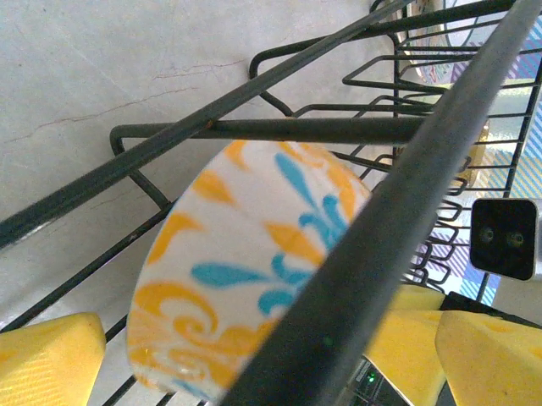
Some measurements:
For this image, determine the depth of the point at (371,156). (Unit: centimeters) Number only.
32.1

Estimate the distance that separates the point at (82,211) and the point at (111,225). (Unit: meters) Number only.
0.013

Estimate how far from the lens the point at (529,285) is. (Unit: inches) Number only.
6.9

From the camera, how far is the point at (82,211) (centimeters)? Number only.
11.9

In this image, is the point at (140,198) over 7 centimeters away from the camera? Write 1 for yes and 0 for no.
1

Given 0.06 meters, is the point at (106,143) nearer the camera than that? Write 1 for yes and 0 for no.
0

